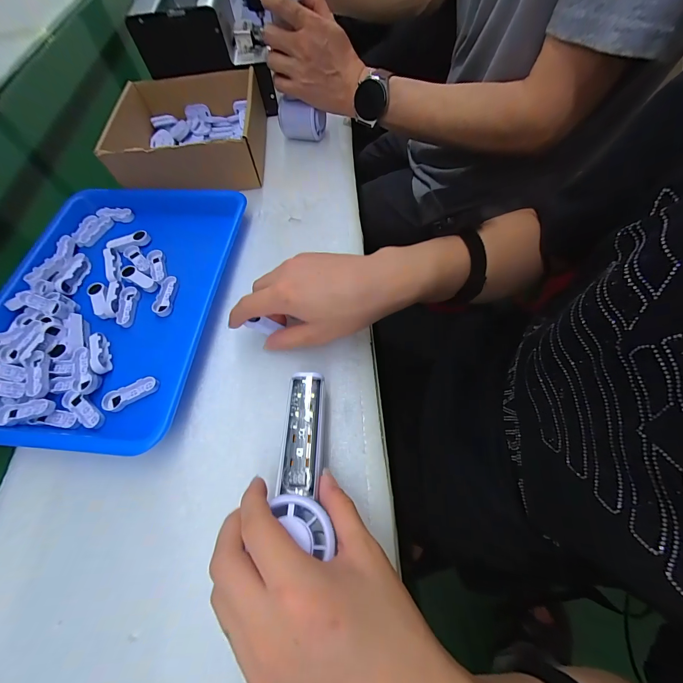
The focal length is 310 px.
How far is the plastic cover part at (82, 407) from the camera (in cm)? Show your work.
Edges: (65, 392), (99, 426)
Actual size ~ 4.6 cm
Size in pixels = sqrt((99 - 65)**2 + (426 - 392)**2) = 48 px
Depth = focal length * actual size / size in pixels = 310 * 4.6 / 48 = 29.7 cm
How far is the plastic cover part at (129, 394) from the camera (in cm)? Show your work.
Edges: (101, 408), (157, 380)
Actual size ~ 6.1 cm
Size in pixels = sqrt((157 - 101)**2 + (408 - 380)**2) = 63 px
Depth = focal length * actual size / size in pixels = 310 * 6.1 / 63 = 30.0 cm
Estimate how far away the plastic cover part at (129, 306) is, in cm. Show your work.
Edges: (132, 285), (121, 326)
Actual size ~ 4.8 cm
Size in pixels = sqrt((132 - 121)**2 + (326 - 285)**2) = 42 px
Depth = focal length * actual size / size in pixels = 310 * 4.8 / 42 = 35.4 cm
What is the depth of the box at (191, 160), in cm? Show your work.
Edges: (94, 147), (265, 147)
Actual size ~ 25.7 cm
Size in pixels = 265 - 94 = 171 px
Depth = focal length * actual size / size in pixels = 310 * 25.7 / 171 = 46.6 cm
